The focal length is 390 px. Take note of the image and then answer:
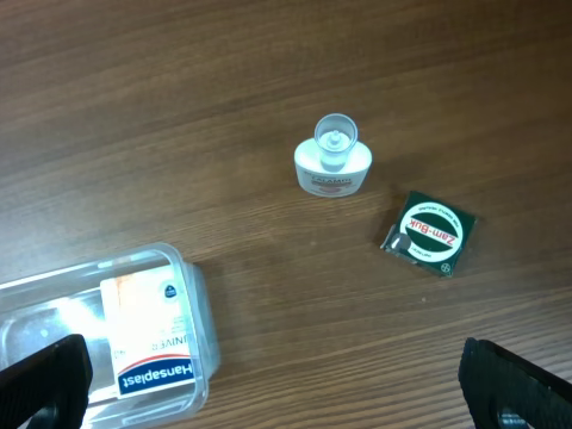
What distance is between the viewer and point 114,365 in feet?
1.124

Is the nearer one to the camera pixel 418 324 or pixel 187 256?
pixel 418 324

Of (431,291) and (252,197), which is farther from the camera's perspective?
(252,197)

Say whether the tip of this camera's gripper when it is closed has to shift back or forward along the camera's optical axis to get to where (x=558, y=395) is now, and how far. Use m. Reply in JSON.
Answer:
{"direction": "back", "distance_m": 0.029}

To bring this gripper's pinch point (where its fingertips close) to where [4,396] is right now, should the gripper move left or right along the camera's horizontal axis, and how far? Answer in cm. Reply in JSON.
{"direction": "left", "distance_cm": 4.7}

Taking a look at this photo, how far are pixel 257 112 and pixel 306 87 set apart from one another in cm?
6.1

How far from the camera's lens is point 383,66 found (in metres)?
0.426

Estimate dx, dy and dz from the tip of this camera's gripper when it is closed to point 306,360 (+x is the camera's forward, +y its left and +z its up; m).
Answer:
(0.280, -0.021, -0.107)

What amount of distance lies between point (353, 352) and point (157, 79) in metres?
0.367

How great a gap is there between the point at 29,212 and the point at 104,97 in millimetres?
156

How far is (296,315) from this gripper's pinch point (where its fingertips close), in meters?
0.296

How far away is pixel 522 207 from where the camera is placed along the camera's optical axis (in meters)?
0.385

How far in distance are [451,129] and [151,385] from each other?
383 mm

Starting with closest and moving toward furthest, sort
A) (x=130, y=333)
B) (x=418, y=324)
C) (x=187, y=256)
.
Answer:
1. (x=130, y=333)
2. (x=418, y=324)
3. (x=187, y=256)

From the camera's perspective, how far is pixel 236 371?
0.378 metres

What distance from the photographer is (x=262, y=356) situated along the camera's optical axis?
37.9cm

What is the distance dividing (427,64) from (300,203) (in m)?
0.207

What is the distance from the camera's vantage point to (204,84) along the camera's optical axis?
440 mm

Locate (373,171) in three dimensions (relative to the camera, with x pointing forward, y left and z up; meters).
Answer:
(0.405, -0.092, 0.045)

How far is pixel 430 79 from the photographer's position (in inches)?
16.49

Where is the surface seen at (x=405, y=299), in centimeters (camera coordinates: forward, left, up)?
(37.8, -11.7, -8.3)

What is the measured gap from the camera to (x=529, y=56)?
0.414 metres

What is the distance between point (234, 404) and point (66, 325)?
7.63 inches

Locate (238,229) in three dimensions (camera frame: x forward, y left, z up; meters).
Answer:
(0.405, 0.049, -0.016)

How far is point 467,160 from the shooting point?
1.307 ft

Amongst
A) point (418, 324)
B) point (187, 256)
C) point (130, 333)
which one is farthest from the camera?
point (187, 256)
